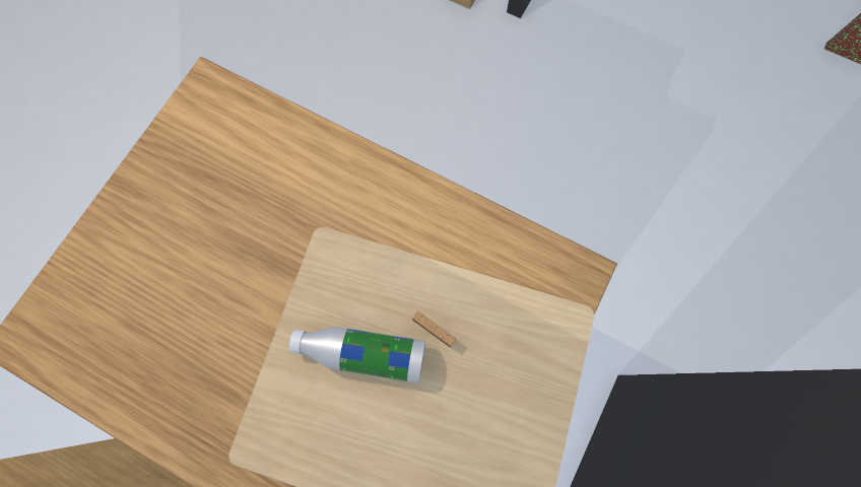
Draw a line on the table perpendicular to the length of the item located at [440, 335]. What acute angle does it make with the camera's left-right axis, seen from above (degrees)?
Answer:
53
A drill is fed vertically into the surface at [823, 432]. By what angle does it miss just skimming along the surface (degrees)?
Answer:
0
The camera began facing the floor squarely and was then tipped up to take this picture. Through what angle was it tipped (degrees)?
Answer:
15
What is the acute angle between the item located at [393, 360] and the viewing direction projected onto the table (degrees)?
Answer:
80
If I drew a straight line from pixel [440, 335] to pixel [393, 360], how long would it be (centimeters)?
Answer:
7.2
